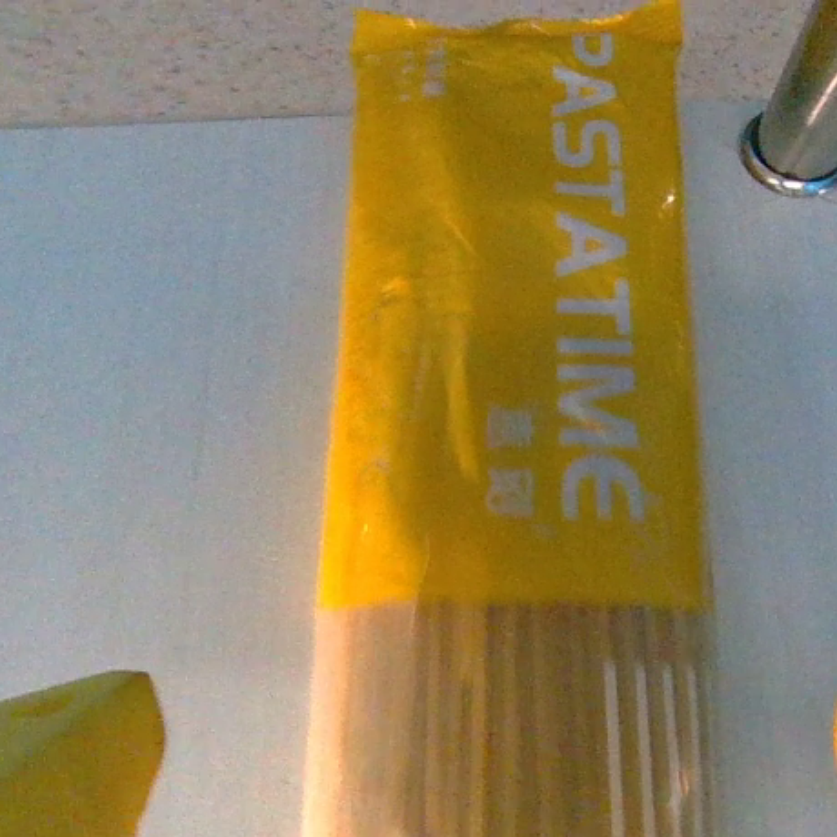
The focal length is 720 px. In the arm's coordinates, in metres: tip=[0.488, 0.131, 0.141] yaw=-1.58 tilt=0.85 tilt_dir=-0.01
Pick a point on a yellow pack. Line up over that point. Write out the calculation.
Yellow pack: at (512, 364)
Going straight down, the gripper lands at: (495, 716)
Error right in the picture ≈ 0.003 m
Error up in the picture ≈ 0.067 m
Picture right, in the arm's axes = (cos(yaw), sin(yaw)) = (cos(-1.58), sin(-1.58)) = (-0.009, -1.000)
Picture up, in the arm's axes = (-sin(yaw), cos(yaw)) = (1.000, -0.009)
Move = error right · picture right + error up · picture up = 0.003 · (-0.009, -1.000) + 0.067 · (1.000, -0.009) = (0.067, -0.004) m
New position = tip + move = (0.488, 0.131) + (0.067, -0.004) = (0.555, 0.127) m
Distance to move = √(0.067² + (-0.004)²) = 0.067 m
Lined up before the move (within 0.02 m)? 0.067 ≥ 0.02, so no
